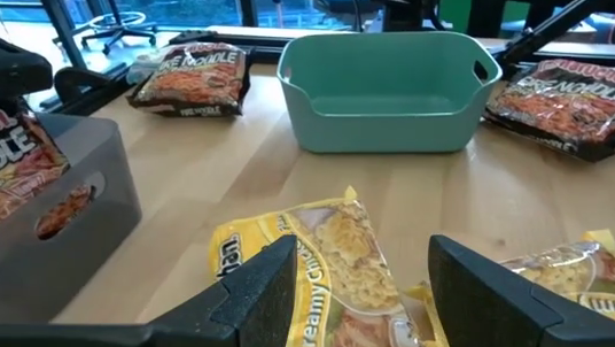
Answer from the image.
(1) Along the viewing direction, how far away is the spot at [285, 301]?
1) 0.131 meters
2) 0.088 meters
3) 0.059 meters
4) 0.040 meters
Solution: 2
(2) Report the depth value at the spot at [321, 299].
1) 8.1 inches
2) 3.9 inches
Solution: 1
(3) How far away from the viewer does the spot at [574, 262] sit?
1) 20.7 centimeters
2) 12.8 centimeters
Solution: 1
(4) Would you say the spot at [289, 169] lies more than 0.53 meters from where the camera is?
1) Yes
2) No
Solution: 2
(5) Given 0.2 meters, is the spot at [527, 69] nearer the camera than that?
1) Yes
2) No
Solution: 2
